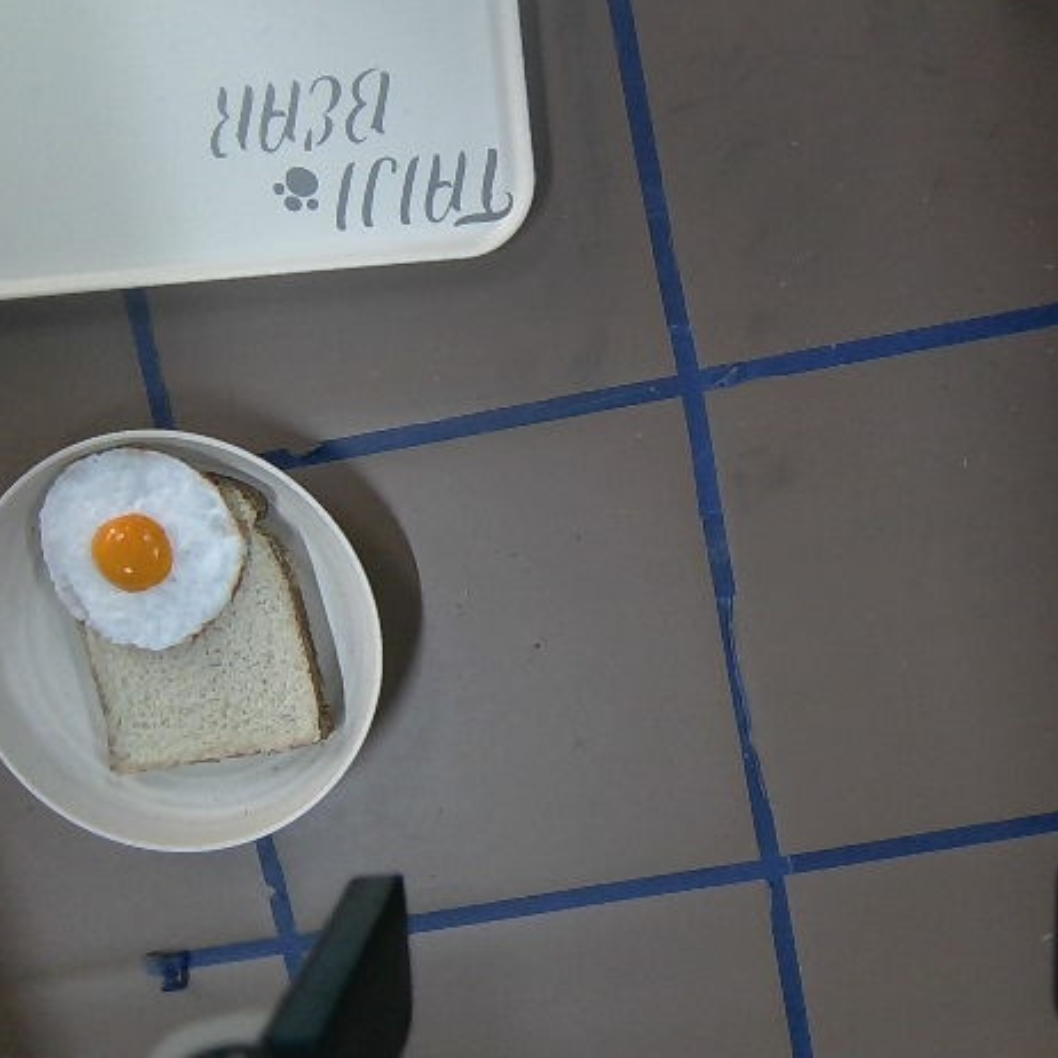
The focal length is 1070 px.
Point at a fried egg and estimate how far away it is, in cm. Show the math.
Pixel: (140, 532)
Opposite edges: (64, 471), (212, 618)
Size in the image = √((212 - 64)² + (618 - 471)²) = 209 px
Physical size ≈ 9.3 cm
Distance = focal length × physical size / size in the image = 1070 × 9.3 / 209 = 47.6 cm
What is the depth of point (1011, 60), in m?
0.461
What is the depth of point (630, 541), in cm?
49.7
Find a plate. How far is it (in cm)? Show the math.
Pixel: (24, 656)
Opposite edges: (169, 431), (169, 850)
Size in the image = 850 - 431 = 419 px
Physical size ≈ 19.8 cm
Distance = focal length × physical size / size in the image = 1070 × 19.8 / 419 = 50.6 cm
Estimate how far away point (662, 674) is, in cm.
50.6
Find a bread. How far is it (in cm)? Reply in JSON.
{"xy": [237, 690], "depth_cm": 49.7}
